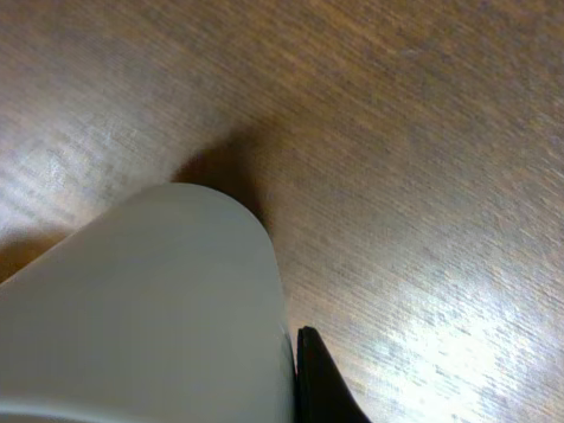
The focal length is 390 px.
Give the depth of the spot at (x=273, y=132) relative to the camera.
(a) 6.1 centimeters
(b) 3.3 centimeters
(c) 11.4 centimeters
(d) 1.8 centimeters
(c)
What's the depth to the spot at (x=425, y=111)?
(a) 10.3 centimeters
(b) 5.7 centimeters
(a)
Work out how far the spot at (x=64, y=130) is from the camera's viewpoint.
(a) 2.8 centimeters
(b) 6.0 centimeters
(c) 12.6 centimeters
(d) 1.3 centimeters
(c)
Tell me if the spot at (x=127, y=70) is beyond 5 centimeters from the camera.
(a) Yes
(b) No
(a)
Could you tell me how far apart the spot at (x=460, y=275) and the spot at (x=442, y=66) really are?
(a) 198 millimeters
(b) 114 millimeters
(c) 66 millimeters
(c)
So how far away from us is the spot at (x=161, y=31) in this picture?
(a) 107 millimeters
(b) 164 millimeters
(a)
